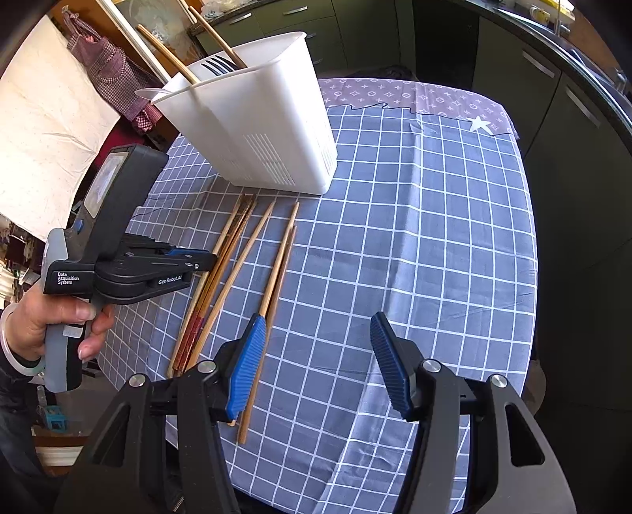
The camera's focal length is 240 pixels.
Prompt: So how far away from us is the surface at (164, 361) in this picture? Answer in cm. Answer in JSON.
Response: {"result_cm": 23.8}

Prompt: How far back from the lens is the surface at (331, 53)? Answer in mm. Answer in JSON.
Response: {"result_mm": 1218}

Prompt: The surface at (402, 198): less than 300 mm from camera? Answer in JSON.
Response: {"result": true}

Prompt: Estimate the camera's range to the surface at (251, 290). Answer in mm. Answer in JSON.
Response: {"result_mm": 237}

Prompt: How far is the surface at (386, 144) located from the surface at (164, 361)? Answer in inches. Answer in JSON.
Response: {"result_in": 14.6}

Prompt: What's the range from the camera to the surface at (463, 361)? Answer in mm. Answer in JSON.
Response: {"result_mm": 165}

